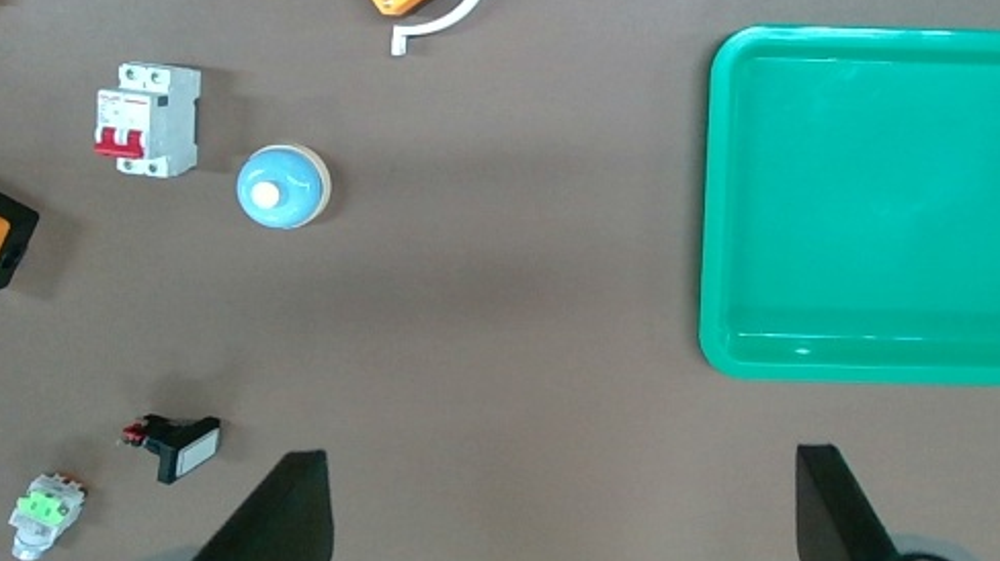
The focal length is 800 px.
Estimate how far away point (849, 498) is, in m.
0.126
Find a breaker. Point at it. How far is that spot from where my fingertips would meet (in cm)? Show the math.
Where the fingertips would meet: pixel (563, 461), depth ≈ 16.4 cm
Breaker: pixel (148, 113), depth ≈ 53.0 cm
Forward = object depth − fingertip depth = 53.0 − 16.4 = 36.6 cm
Right of the fingertips ≈ -30.4 cm
Down from the fingertips ≈ -10.0 cm
Straight-line distance = √(forward² + right² + down²) = √(36.6² + (-30.4)² + (-10.0)²) = 48.6 cm
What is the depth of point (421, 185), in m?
0.603
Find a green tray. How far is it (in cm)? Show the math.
Position in the image: (935, 199)
Opposite edges: (934, 381), (942, 31)
Size in the image = √((942 − 934)² + (381 − 31)²) = 350 px
Physical size ≈ 26.1 cm
Depth = focal length × physical size / size in the image = 800 × 26.1 / 350 = 59.7 cm
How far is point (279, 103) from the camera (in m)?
0.593
